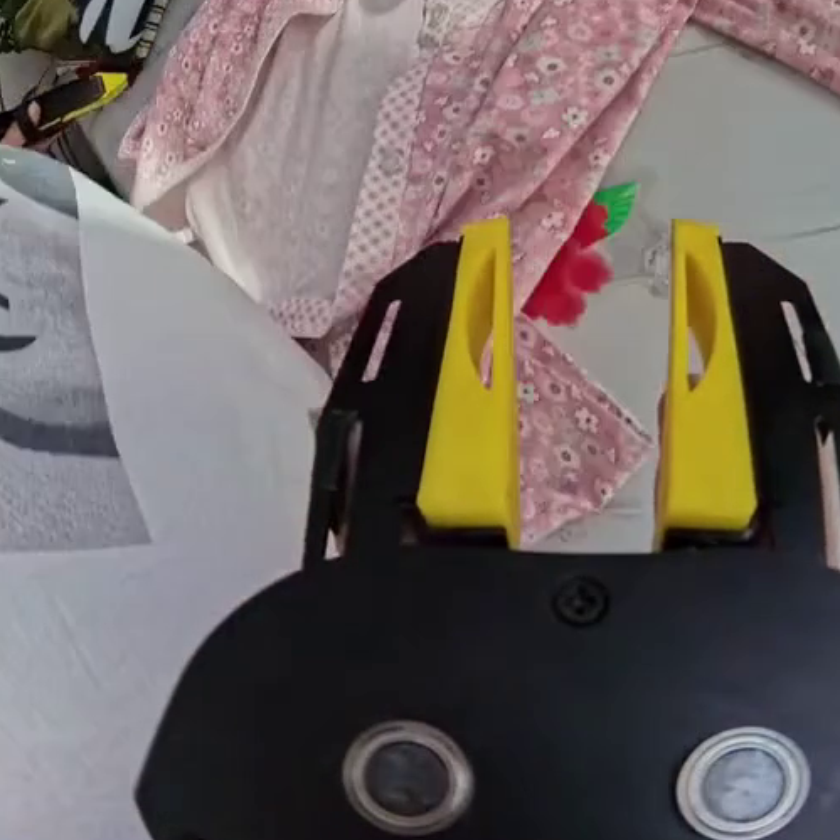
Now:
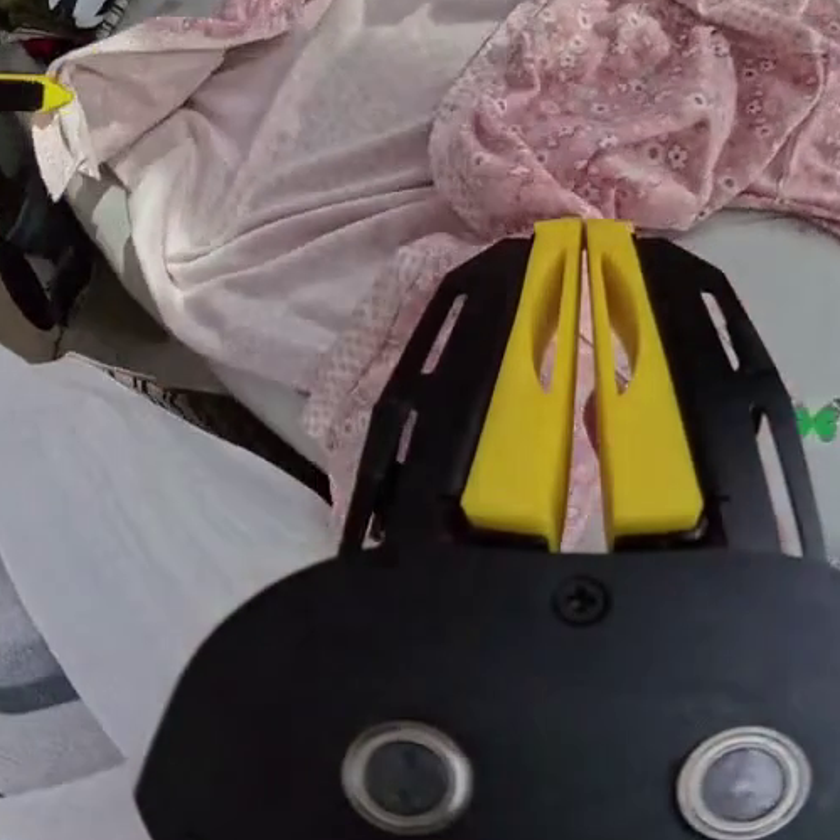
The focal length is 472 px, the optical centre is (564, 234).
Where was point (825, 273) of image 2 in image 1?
out of view
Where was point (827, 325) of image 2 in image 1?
out of view
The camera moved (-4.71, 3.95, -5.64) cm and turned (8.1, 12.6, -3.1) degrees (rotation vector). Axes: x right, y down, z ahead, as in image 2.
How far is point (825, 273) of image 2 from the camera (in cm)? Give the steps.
In image 1: out of view, so can't triangulate
Depth ~ 26.1 cm
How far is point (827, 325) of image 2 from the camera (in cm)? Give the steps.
In image 1: out of view, so can't triangulate
Depth ~ 25.2 cm
